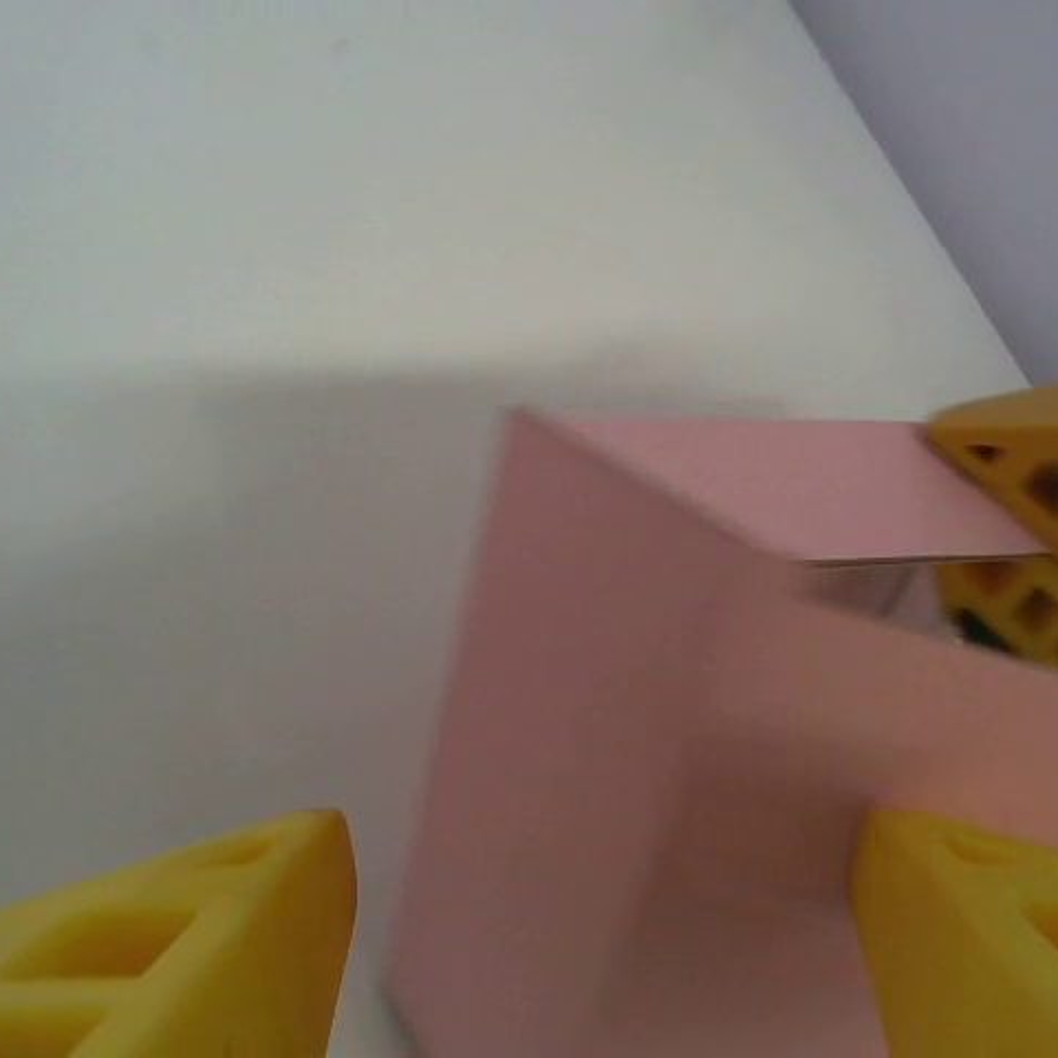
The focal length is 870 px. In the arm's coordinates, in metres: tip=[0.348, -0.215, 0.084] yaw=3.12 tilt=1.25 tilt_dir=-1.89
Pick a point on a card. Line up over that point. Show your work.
Card: at (633, 730)
Spot straight below the gripper: (620, 849)
Gap right in the picture: about -0.006 m
Gap up in the picture: about 0.009 m
Picture right, in the arm's axes = (cos(yaw), sin(yaw)) = (cos(3.12), sin(3.12)) = (-1.000, 0.022)
Picture up, in the arm's axes = (-sin(yaw), cos(yaw)) = (-0.022, -1.000)
Move = gap right * picture right + gap up * picture up = -0.006 * (-1.000, 0.022) + 0.009 * (-0.022, -1.000) = (0.006, -0.009) m
Goal = tip + move = (0.348, -0.215) + (0.006, -0.009) = (0.354, -0.224) m
Distance to move = sqrt(0.006^2 + (-0.009)^2) = 0.011 m
Lined up before moving (within 0.02 m)? 0.011 < 0.02, so yes
